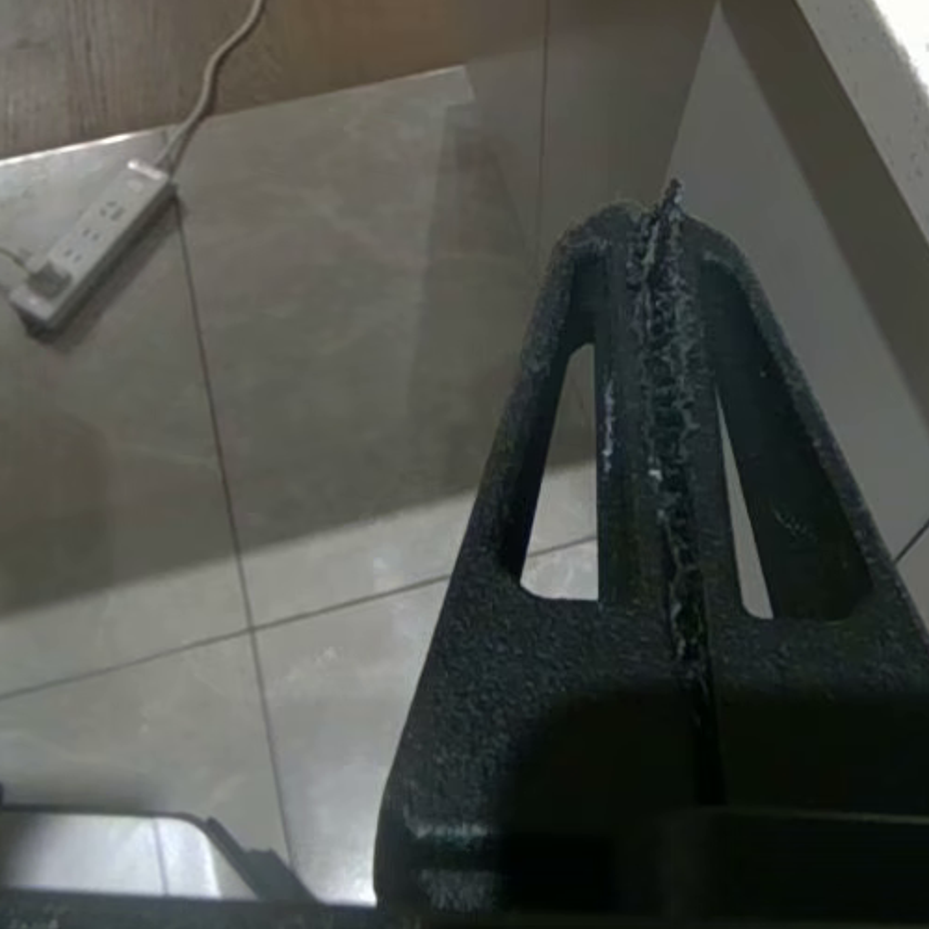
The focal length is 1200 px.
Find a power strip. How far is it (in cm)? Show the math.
Position in the image: (71, 264)
Edge pixels: (25, 320), (153, 166)
Apparent size = √((153 − 25)² + (320 − 166)²) = 200 px
Real size ≈ 21.7 cm
Distance = focal length × real size ÷ apparent size = 1200 × 21.7 ÷ 200 = 130.2 cm
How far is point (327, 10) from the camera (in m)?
1.466
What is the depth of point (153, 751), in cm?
103.5
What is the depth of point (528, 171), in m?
1.134
